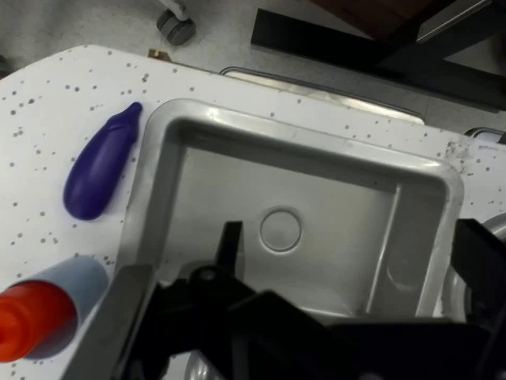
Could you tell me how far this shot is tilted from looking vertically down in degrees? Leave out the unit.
6
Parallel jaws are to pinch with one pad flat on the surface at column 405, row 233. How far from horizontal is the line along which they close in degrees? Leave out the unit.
20
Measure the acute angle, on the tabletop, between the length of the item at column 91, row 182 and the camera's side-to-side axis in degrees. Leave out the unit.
67
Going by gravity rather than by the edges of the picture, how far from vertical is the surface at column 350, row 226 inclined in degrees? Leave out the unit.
87
